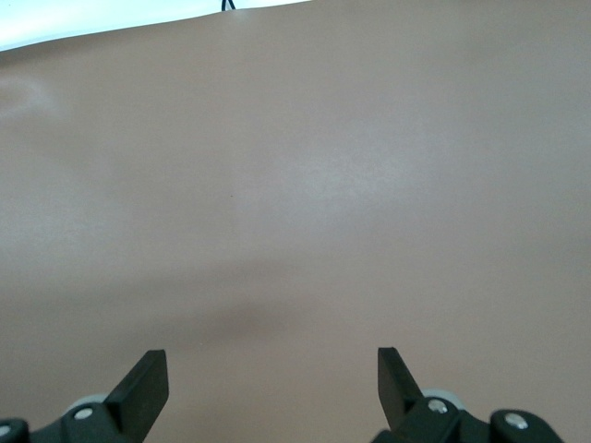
**Question:** What is the distance between pixel 454,167 and the table at 273,378, measured point to point in millimeters?
**Answer:** 480

**Question:** What's the z-distance of the table at 273,378 from the camera in millimeters?
**Answer:** 615

**Question:** does the camera sit more than 300 mm from pixel 454,167
(yes/no)
**Answer:** yes

**Question:** Depth to pixel 565,362, please. I need it in millimeters.
**Answer:** 620

